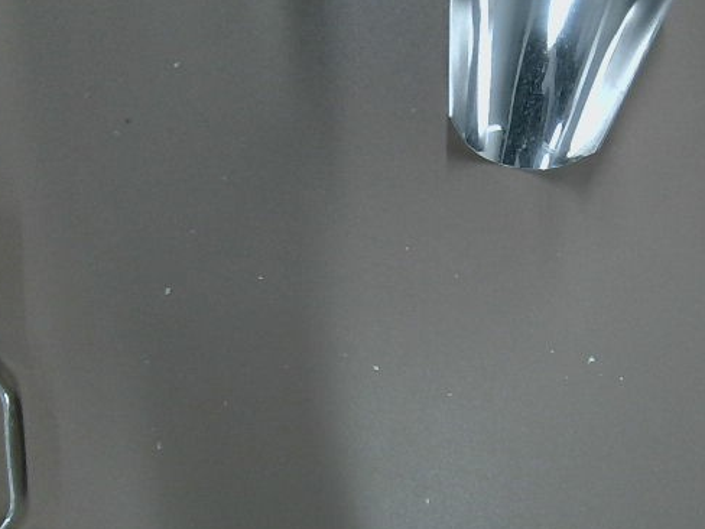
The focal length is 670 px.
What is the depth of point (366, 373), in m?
0.32
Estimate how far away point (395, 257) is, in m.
0.31
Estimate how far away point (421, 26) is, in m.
0.31
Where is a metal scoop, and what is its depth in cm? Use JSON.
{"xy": [558, 16], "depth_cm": 28.7}
